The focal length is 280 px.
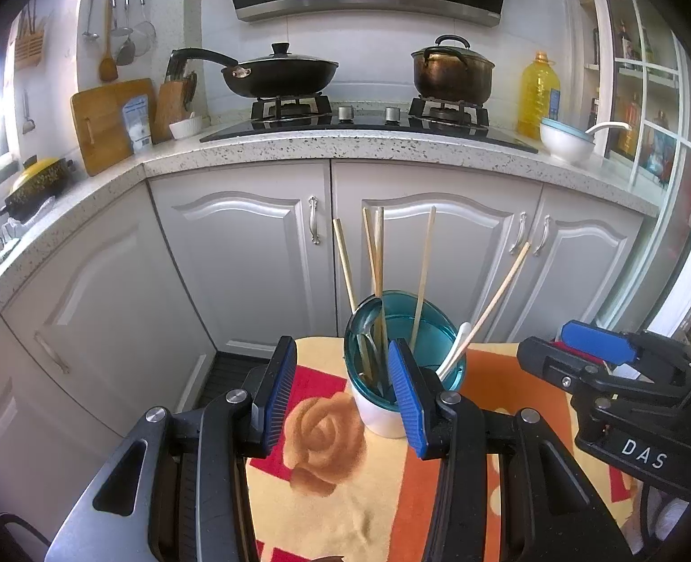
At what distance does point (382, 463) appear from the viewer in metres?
0.268

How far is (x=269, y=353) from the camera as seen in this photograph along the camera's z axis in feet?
2.868

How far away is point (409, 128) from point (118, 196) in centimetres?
61.8

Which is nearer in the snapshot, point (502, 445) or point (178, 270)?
point (502, 445)

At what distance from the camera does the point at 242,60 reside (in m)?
0.742

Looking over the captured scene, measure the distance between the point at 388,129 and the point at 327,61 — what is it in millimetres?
285

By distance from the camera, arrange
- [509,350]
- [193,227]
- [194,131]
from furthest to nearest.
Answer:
[194,131], [193,227], [509,350]

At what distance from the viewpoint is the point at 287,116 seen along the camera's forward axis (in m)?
0.625

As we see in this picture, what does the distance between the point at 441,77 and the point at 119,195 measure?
78.6 cm

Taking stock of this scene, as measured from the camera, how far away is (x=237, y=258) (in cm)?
63.3

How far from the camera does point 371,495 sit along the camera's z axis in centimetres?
23.8

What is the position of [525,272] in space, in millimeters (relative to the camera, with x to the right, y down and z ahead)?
(447, -22, 581)

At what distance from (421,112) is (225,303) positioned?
2.526 ft

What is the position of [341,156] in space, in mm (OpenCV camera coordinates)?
(-6, -214, 442)

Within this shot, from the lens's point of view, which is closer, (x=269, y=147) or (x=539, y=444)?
(x=539, y=444)

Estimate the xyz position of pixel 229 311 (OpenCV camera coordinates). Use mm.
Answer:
(-341, 89, 766)

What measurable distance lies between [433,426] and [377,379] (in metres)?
0.208

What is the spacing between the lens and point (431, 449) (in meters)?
0.065

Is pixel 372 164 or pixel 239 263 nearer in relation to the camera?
pixel 372 164

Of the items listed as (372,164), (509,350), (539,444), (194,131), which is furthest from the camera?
(194,131)

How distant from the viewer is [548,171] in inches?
15.73

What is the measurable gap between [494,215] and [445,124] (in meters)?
0.265

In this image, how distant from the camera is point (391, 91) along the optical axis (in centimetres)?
81.5
